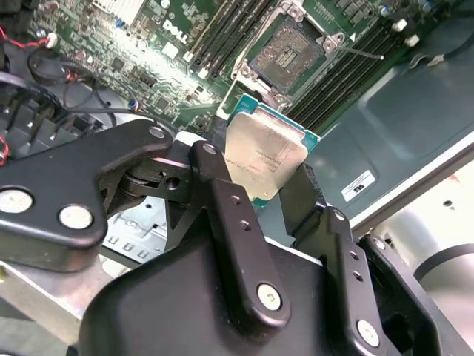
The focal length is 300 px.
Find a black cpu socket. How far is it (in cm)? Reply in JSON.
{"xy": [290, 52], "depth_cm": 29.3}
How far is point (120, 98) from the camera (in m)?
0.334
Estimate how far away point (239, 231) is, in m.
0.075
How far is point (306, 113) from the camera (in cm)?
32.7
